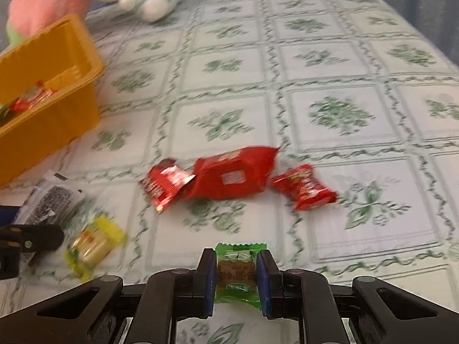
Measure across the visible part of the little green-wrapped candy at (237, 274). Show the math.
Physical span ≈ 2.6 cm
Edge pixels: (234, 302), (241, 244)
Span in pixels = √((241 - 234)² + (302 - 244)²) = 58 px
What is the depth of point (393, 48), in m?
0.303
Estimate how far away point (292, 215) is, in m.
0.200
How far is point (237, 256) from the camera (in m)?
0.133
